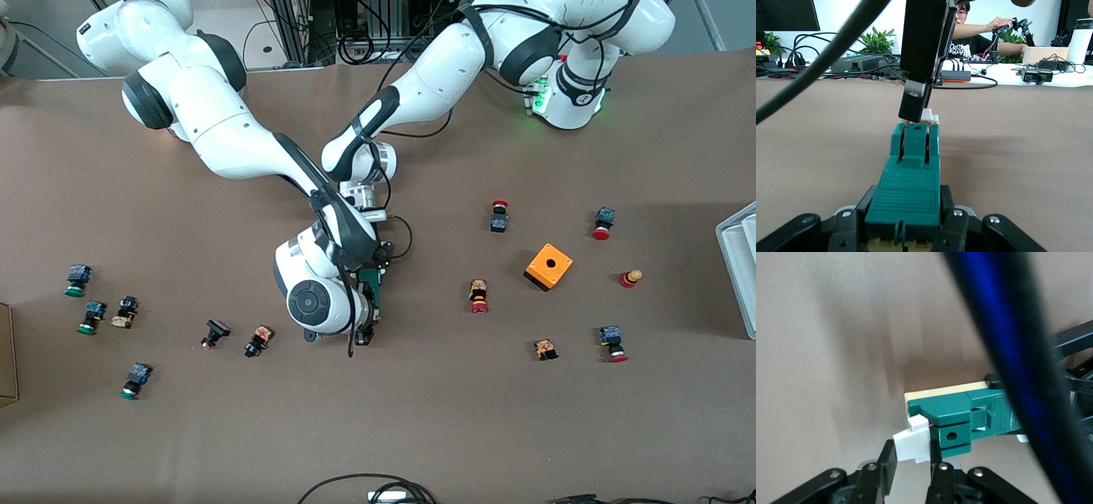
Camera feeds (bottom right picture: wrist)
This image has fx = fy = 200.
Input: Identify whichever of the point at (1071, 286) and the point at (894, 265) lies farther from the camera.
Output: The more distant is the point at (1071, 286).
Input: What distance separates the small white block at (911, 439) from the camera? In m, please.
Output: Roughly 0.149 m from the viewpoint.
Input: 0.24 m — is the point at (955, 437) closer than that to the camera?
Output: yes
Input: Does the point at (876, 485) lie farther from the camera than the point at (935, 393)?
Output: no
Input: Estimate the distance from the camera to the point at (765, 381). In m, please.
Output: The camera is 0.163 m from the point at (765, 381).
